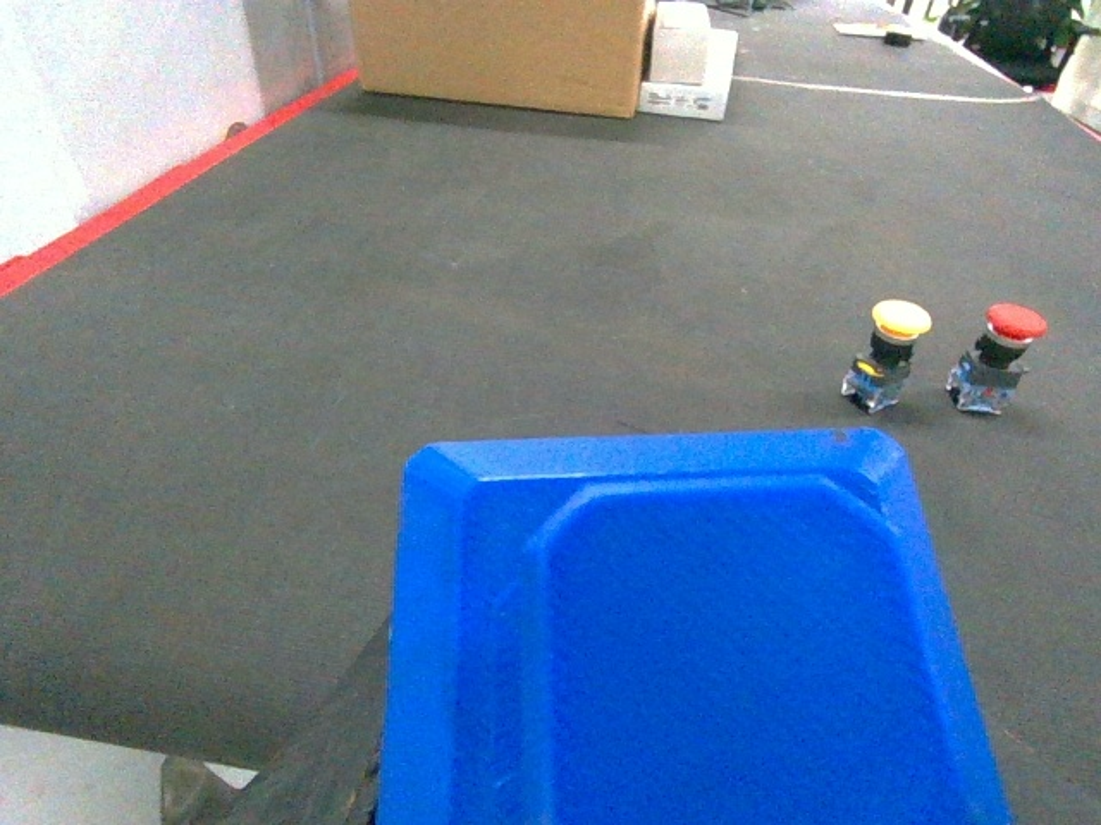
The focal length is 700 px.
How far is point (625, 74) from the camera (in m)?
1.06
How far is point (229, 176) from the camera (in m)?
0.85
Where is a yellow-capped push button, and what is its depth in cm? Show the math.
Pixel: (900, 318)
Opposite edges: (874, 320), (929, 320)
Apparent size = 929 - 874 = 55 px
Real size: about 3.7 cm
Depth = focal length * real size / apparent size = 700 * 3.7 / 55 = 47.1 cm
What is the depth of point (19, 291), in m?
0.61
